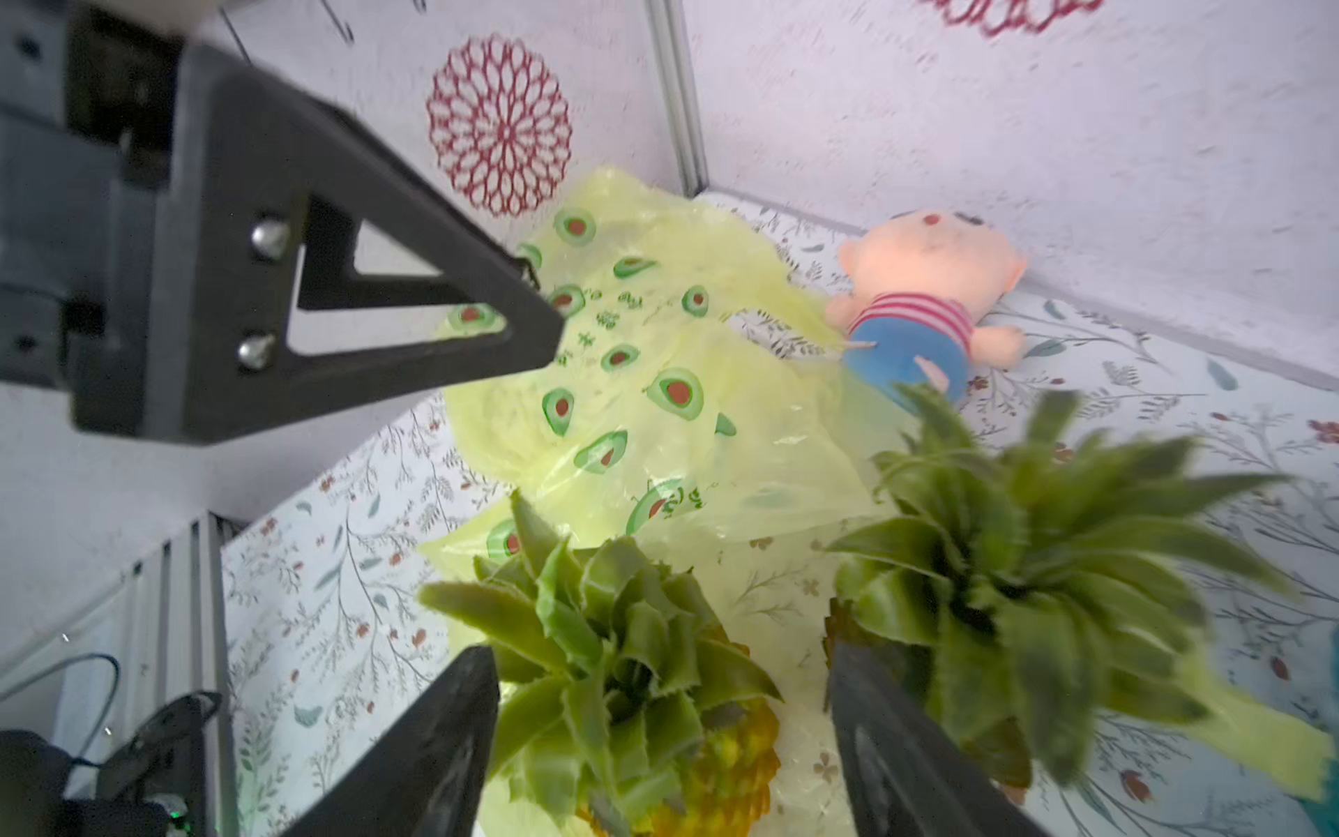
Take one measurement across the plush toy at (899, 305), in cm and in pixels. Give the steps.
Real size ≈ 13.1 cm
Opposite edges: (829, 304), (991, 307)
Apparent size = sqrt((991 - 829)^2 + (307 - 304)^2) = 162 px
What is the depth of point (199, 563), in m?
0.480
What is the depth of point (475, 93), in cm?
50.7
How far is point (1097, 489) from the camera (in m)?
0.125
